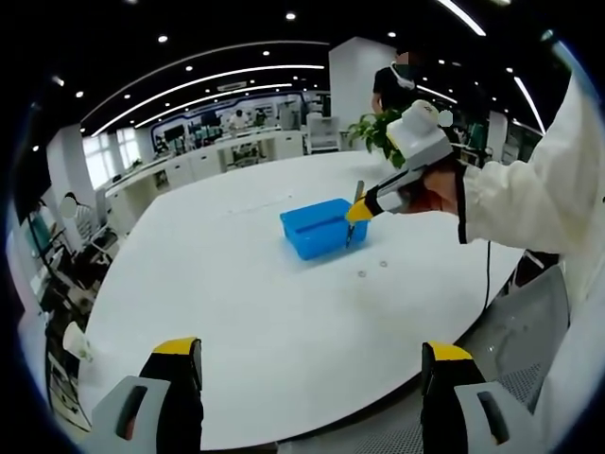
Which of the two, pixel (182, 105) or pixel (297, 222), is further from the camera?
pixel (182, 105)
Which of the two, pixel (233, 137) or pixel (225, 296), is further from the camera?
pixel (233, 137)
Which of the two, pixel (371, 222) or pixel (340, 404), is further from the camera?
pixel (371, 222)
